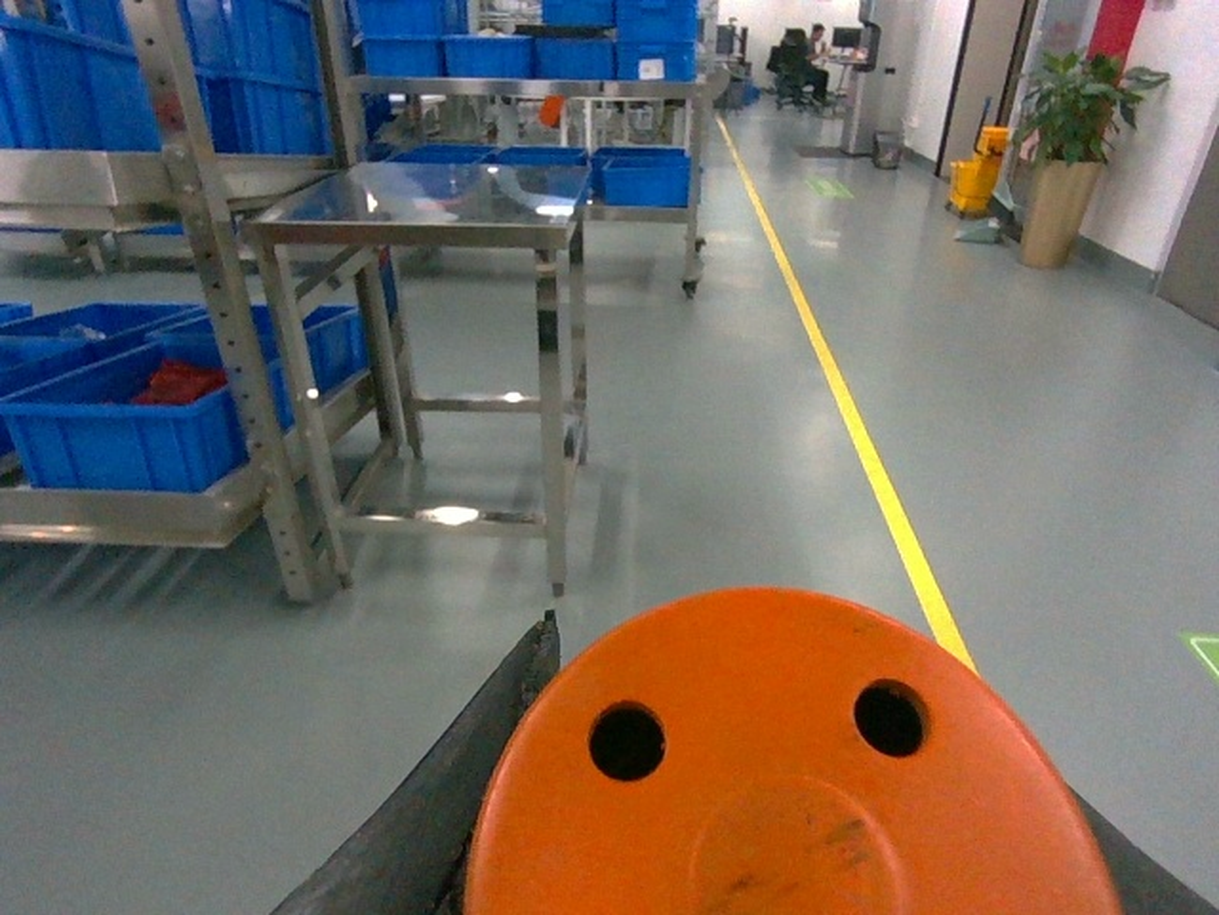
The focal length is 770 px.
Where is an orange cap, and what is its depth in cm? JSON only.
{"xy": [791, 765], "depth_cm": 7.3}
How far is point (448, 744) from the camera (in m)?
0.08
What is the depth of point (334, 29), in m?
1.62
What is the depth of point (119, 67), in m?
1.17
